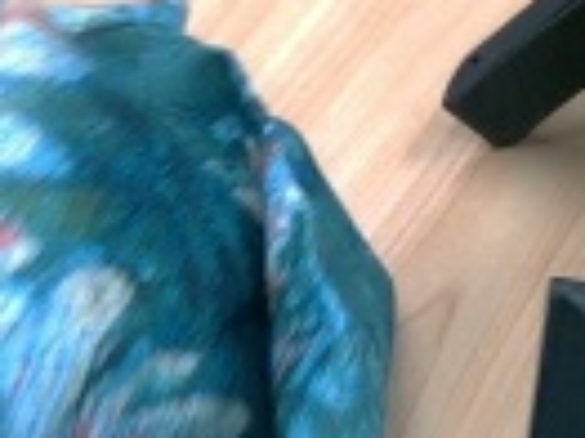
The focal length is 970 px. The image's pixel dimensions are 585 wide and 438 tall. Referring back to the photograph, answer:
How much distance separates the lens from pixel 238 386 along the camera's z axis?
0.15 meters

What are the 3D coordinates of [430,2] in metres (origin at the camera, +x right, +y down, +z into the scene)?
(0.036, -0.059, 0.279)

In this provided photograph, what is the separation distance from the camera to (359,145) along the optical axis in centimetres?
24.1

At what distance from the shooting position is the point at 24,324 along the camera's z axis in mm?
139

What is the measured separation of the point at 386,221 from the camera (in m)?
0.22

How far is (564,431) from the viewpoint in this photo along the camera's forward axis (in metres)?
0.10

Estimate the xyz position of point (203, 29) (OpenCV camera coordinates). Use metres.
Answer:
(-0.026, -0.052, 0.271)

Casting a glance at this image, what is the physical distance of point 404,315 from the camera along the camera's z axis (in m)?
0.21

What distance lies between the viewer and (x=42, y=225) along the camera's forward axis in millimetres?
151

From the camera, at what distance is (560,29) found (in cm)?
21.8

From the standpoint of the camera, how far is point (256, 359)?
0.16m
